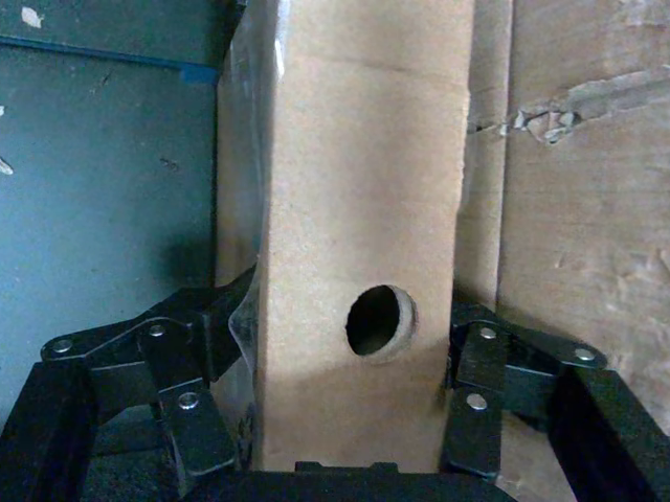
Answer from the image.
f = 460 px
1. What's the depth to the surface at x=419, y=108 (millimeters)? Roughly is fine.
109 millimetres
2. When you look at this photo, can you tell me which of the two, the surface at x=121, y=197 or the cardboard box near x=358, y=209, is positioned farther away from the camera that took it?
The surface at x=121, y=197
3. Is the surface at x=67, y=53 more in the foreground than the surface at x=490, y=455? Yes or no?
No
4. Compute the depth difference, the surface at x=198, y=161 minus the surface at x=666, y=476. I need it in millimeters. Roughly is fine.
129 millimetres
5. Give the depth of the surface at x=222, y=459 relative to the camera. I need it in millimeters. Roughly is fine.
74 millimetres
6. Calculate the distance from the surface at x=419, y=108 to the surface at x=666, y=476. I need it in millimeters. Roughly is fine.
85 millimetres
